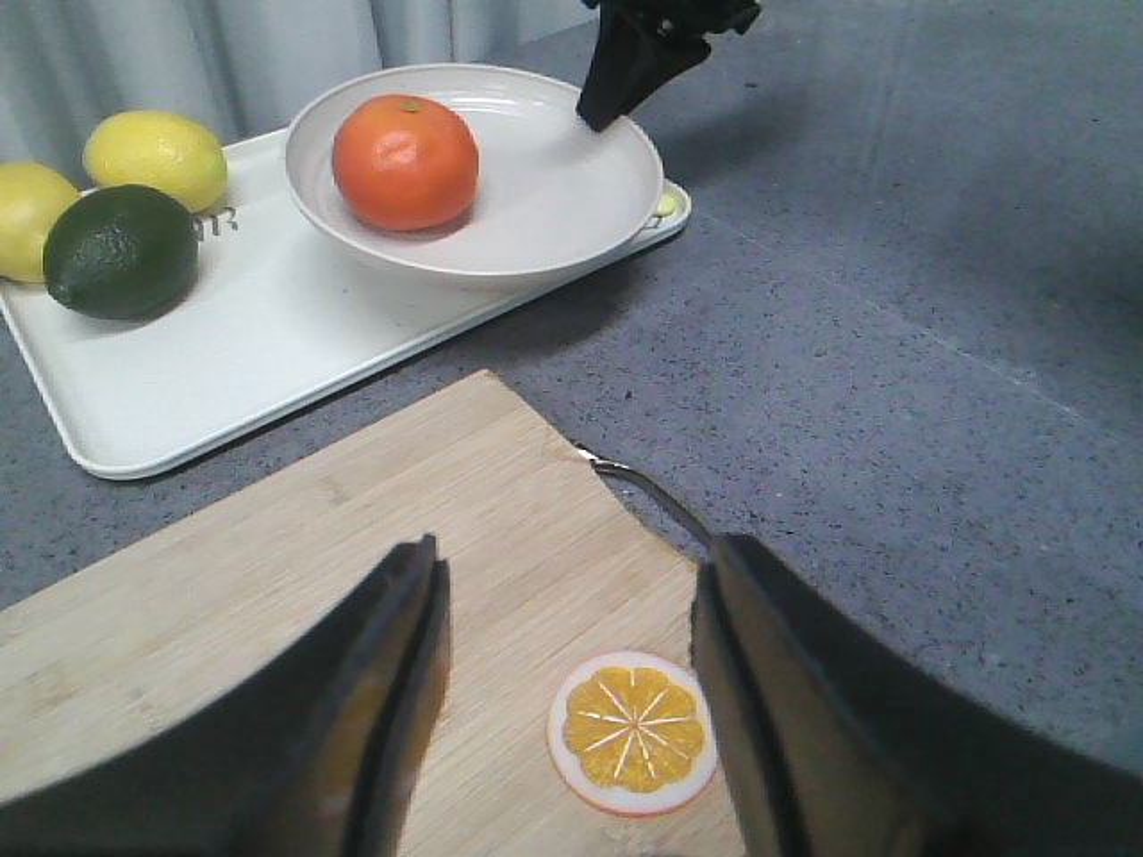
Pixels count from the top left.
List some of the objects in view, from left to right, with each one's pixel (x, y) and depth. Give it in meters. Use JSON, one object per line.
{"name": "yellow lemon", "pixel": [33, 195], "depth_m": 0.479}
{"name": "green avocado", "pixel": [122, 252], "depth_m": 0.449}
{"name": "yellow lemon", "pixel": [177, 156], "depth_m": 0.519}
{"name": "white tray", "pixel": [275, 320], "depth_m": 0.486}
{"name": "orange fruit", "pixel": [400, 161], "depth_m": 0.432}
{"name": "wooden cutting board", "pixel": [550, 572], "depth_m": 0.349}
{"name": "orange slice", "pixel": [631, 734], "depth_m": 0.298}

